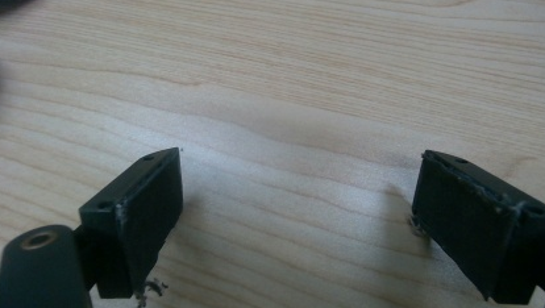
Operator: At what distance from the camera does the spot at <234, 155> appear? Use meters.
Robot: It's 0.111 meters away.
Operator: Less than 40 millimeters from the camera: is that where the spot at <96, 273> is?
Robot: no
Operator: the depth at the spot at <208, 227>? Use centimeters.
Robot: Its depth is about 9.8 centimeters.
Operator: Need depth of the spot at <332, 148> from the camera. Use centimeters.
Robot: About 11.3 centimeters.
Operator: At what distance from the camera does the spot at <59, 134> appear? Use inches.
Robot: Its depth is about 4.5 inches.
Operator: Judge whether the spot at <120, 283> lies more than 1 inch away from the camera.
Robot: yes
